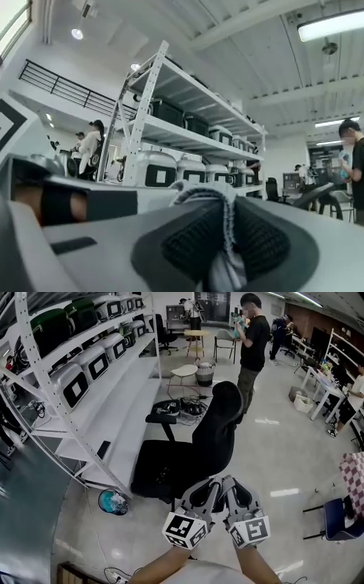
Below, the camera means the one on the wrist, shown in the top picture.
Depth ordering question: the surface at (x=349, y=90) in front of the surface at (x=284, y=115) relative to the camera?
a) No b) Yes
Answer: b)
What's the as-the-crow-flies distance from the surface at (x=321, y=159) to the surface at (x=206, y=56)?
a) 66.4 feet b) 19.8 feet c) 44.4 feet d) 29.7 feet
Answer: b)
How far is the surface at (x=225, y=94) beyond the surface at (x=206, y=56) as seen from the camera?
a) 2.2 feet b) 4.1 feet c) 1.1 feet d) 7.9 feet
Answer: a)
Please give distance of the surface at (x=159, y=1) from the surface at (x=225, y=94).
a) 3.4 feet b) 6.4 feet
Answer: b)
Relative to the camera, is the surface at (x=321, y=159) nearer than the surface at (x=269, y=87)?
a) Yes b) No
Answer: b)
From the camera, how far is the surface at (x=159, y=1)?
a) 2.0 feet b) 1.0 feet c) 4.2 feet d) 8.8 feet
Answer: c)
how far is it the surface at (x=284, y=115) to the surface at (x=269, y=87)
a) 5.1 feet b) 10.9 feet c) 50.0 feet d) 23.4 feet
Answer: a)
